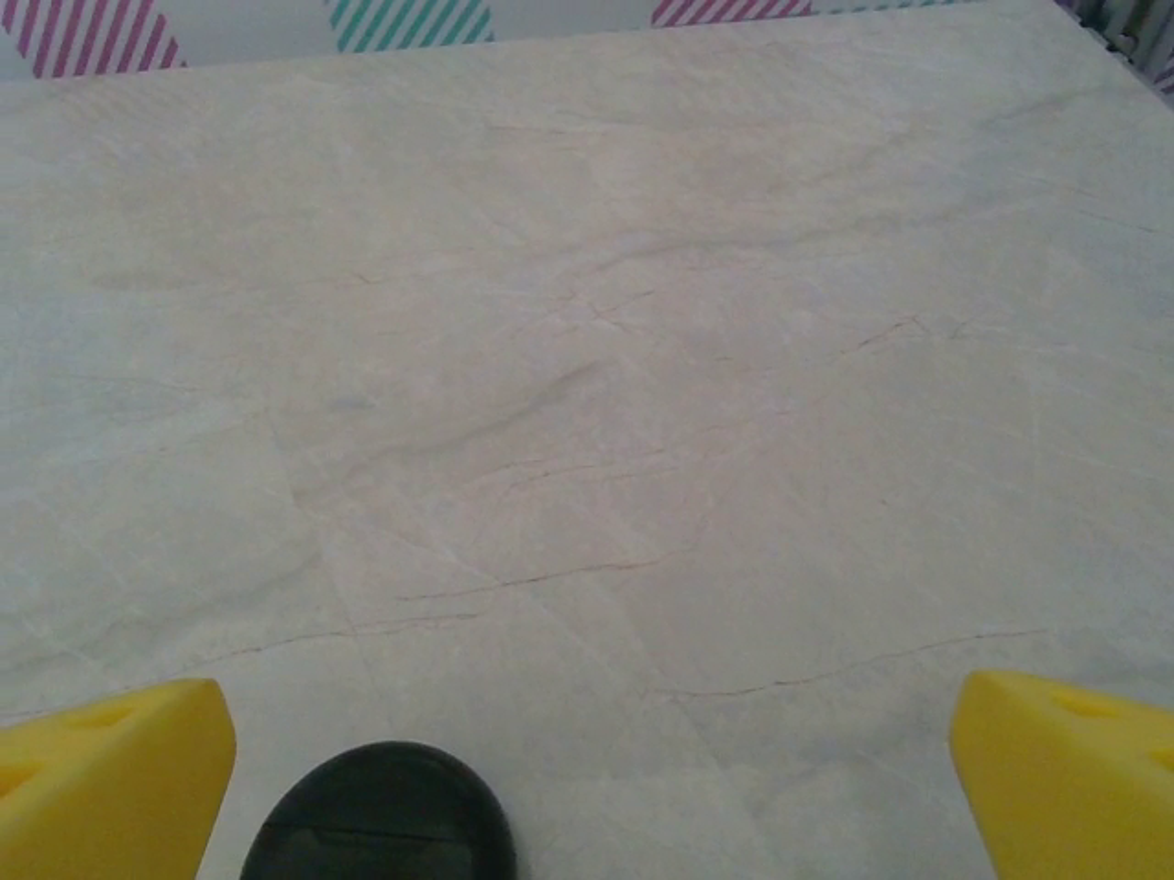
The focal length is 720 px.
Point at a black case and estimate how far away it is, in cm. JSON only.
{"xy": [380, 827], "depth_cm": 12.8}
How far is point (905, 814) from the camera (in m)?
0.140
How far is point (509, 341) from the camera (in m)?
0.232
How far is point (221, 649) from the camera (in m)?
0.172
